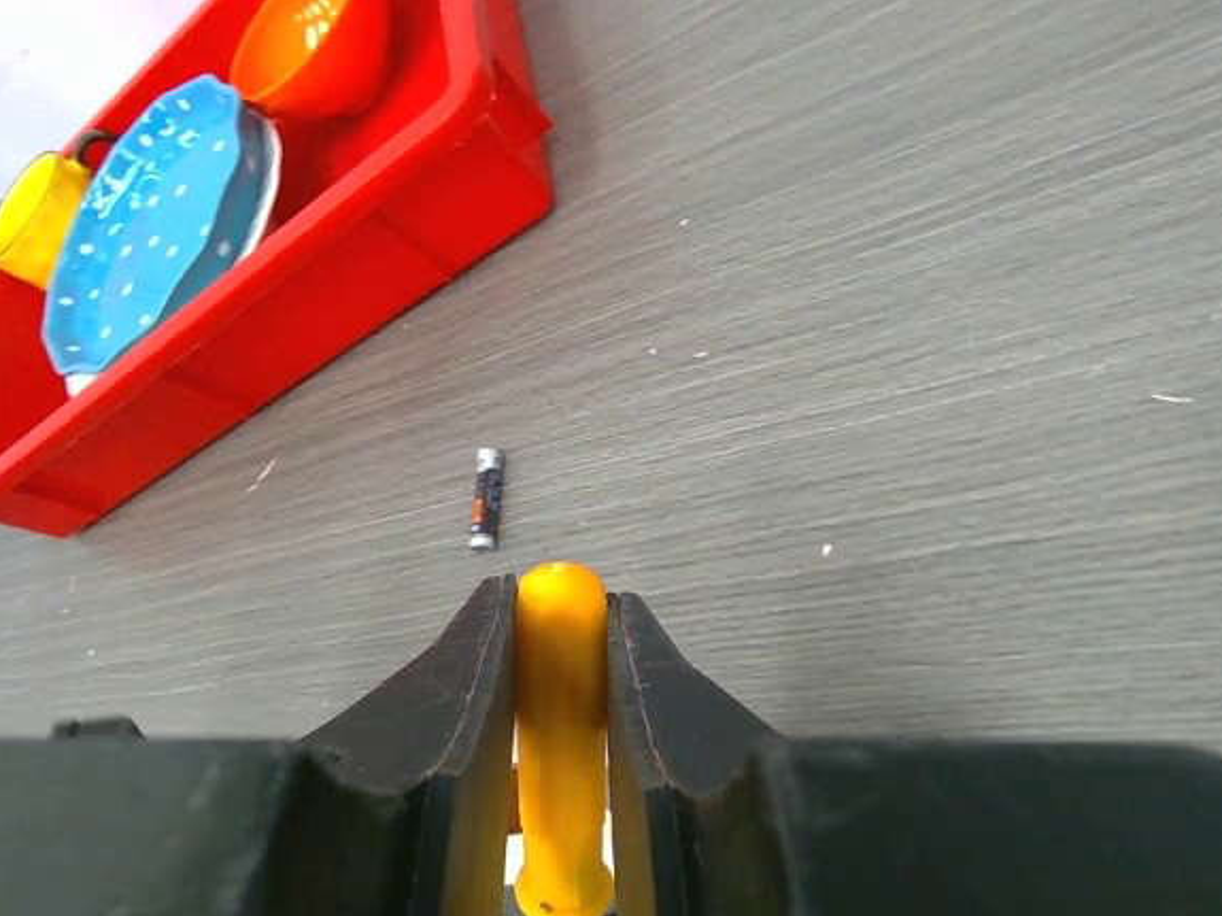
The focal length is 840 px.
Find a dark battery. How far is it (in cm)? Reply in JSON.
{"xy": [485, 506], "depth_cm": 32.5}
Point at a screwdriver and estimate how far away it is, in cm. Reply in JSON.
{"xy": [562, 885], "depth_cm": 15.1}
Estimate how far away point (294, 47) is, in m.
0.50
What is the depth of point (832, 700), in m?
0.23
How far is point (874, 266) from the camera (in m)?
0.27
